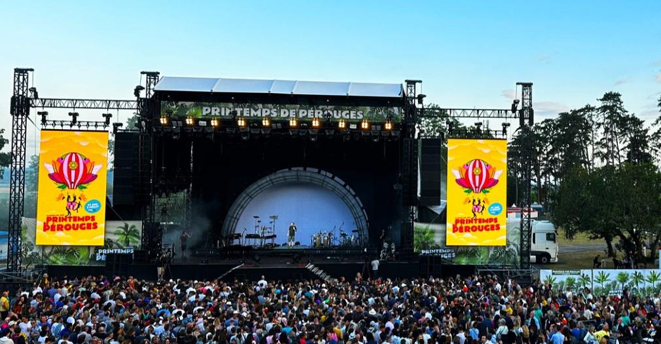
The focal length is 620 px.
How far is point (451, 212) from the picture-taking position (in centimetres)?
2947

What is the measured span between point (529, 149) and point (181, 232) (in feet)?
59.9

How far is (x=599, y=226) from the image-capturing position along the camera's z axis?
36.8 meters

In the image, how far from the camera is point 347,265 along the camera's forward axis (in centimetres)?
2756

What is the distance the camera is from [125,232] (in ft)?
96.8

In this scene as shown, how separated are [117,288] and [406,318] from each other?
9.52 metres

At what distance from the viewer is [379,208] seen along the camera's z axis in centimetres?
3350

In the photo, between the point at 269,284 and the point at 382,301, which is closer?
the point at 382,301

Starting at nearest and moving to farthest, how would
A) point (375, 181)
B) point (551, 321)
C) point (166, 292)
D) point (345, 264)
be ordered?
point (551, 321), point (166, 292), point (345, 264), point (375, 181)

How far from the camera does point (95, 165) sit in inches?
1145

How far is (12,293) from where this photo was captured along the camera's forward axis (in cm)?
2575

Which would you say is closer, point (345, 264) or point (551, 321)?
point (551, 321)

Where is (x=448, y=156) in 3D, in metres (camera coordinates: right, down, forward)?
(5.65, -0.72, 29.52)

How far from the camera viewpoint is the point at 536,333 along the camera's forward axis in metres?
13.6

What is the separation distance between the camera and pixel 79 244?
28721 millimetres

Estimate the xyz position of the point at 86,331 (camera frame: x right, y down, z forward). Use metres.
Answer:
(-4.62, 3.02, 11.70)

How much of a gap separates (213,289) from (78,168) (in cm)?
1357

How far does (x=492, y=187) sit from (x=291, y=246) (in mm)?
10994

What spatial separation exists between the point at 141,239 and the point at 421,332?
1922 centimetres

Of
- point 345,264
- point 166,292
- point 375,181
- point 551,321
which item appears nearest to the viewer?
point 551,321

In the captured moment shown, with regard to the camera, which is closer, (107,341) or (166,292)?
(107,341)

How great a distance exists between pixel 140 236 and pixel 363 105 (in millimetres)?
12390

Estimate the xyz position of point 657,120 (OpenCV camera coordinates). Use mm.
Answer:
(34162, -5334, 64538)
